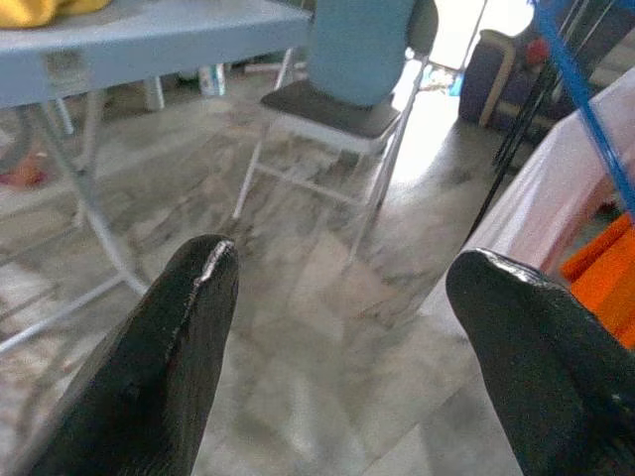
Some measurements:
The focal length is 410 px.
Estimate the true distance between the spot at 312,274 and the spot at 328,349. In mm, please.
about 258 mm
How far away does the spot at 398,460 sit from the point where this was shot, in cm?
about 84.2 cm
